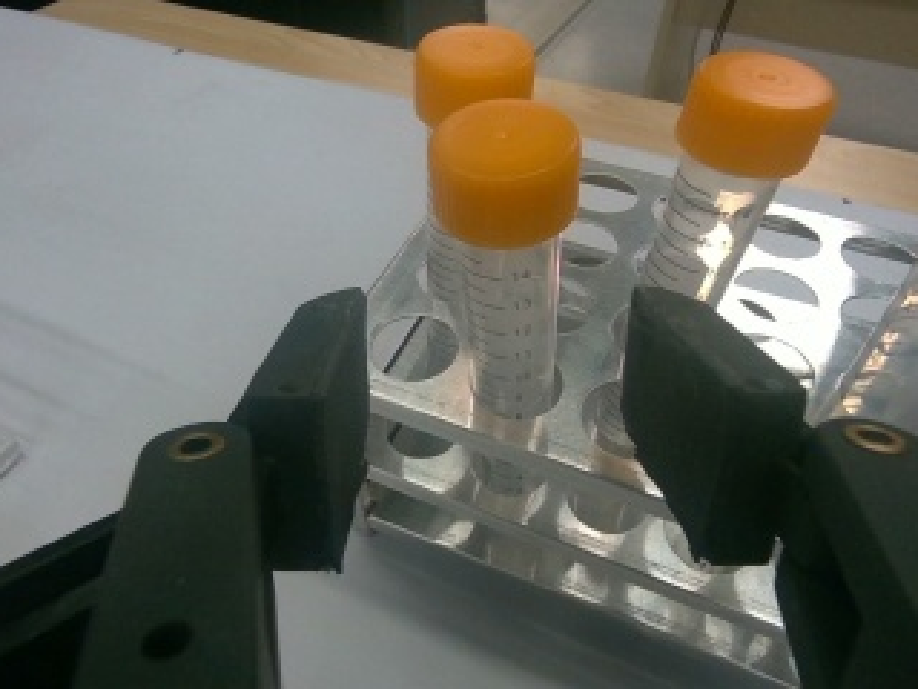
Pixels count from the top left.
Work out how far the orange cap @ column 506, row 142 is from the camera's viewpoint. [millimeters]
82 mm

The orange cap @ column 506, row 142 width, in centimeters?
1.9 cm

